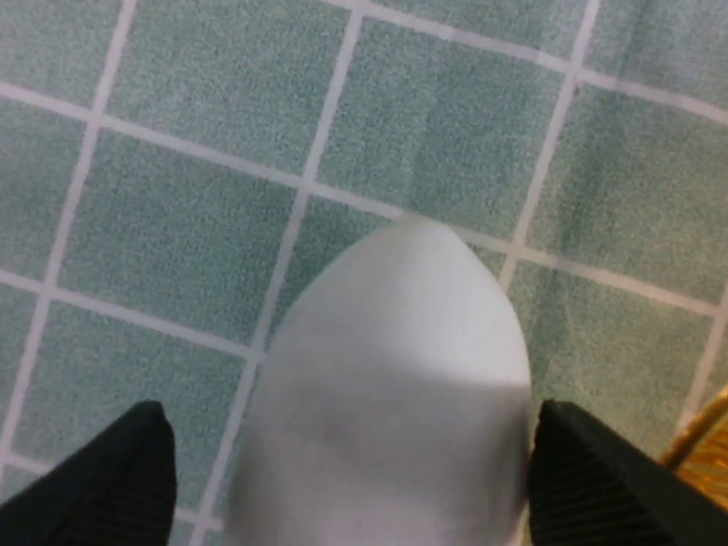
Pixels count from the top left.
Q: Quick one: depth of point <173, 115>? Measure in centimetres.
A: Roughly 14.6 centimetres from the viewpoint.
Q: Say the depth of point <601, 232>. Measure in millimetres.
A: Roughly 147 millimetres from the viewpoint.
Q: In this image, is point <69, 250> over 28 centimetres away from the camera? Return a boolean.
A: False
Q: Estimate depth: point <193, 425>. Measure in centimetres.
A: 14.9 centimetres.
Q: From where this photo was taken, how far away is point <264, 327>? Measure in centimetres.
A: 14.8 centimetres or so.
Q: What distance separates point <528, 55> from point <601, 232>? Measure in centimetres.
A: I'd say 4.0 centimetres.
